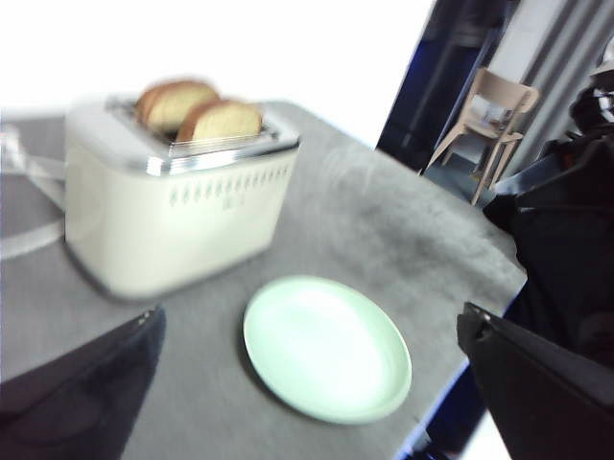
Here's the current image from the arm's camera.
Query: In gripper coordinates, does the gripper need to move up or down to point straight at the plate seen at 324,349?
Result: In the end effector's frame, the vertical direction toward the plate seen at 324,349 is down.
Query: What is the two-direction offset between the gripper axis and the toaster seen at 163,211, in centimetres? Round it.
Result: To center the toaster seen at 163,211 on the tool axis, the gripper moves 15 centimetres left and 6 centimetres down.
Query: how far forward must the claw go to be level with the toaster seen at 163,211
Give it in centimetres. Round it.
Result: Depth-wise, along the approach, the toaster seen at 163,211 lies in front of the fingers by 29 centimetres.
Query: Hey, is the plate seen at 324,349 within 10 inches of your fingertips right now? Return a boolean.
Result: False
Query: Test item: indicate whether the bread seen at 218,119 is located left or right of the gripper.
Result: To center on the bread seen at 218,119, the arm must translate left.
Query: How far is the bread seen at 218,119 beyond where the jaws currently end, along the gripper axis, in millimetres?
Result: Only counting the approach direction, the bread seen at 218,119 is forward of the fingertip plane by 347 millimetres.
